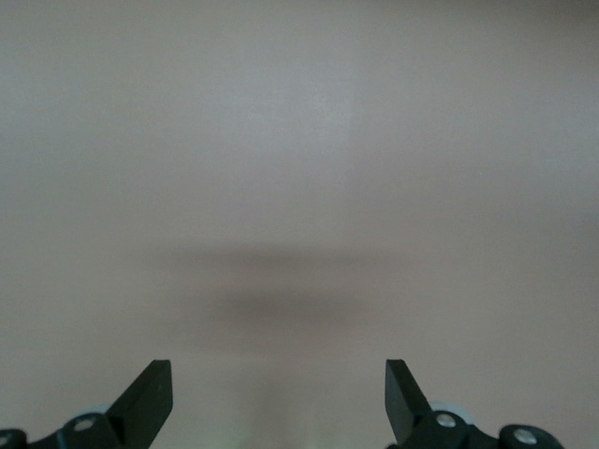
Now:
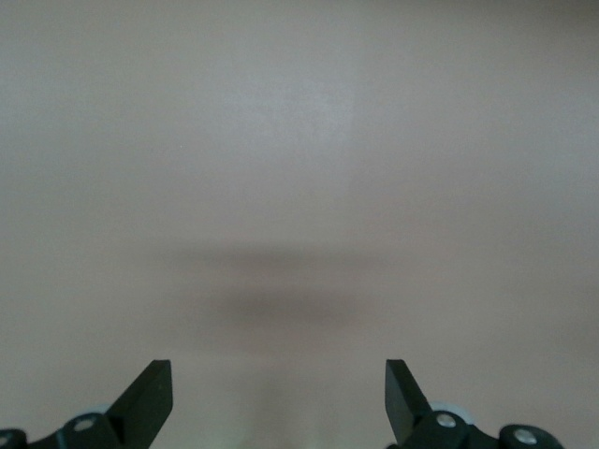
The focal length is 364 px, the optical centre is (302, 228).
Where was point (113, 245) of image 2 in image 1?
[113, 245]
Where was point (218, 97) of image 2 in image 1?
[217, 97]
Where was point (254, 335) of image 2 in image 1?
[254, 335]
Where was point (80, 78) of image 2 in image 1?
[79, 78]
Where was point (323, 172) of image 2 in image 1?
[322, 172]
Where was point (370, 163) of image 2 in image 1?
[369, 162]
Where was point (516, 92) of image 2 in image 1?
[515, 90]
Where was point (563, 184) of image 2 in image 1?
[563, 183]
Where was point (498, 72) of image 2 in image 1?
[497, 71]
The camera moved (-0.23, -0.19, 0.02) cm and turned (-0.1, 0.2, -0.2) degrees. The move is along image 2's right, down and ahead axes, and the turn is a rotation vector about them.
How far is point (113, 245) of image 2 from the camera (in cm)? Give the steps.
In image 1: (113, 245)
Lens distortion: small
With the camera's turn undone = (113, 245) rotated by (0.1, -0.2, 0.2) degrees = (111, 244)
Parallax in x = 111 − 113 = -2 px, too small to triangulate
Depth by eye ≈ 59.3 cm
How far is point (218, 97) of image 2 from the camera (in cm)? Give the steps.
In image 1: (217, 97)
Lens distortion: small
With the camera's turn undone = (217, 97) rotated by (0.1, -0.2, 0.2) degrees = (216, 96)
Parallax in x = 216 − 218 = -2 px, too small to triangulate
Depth by eye ≈ 55.6 cm
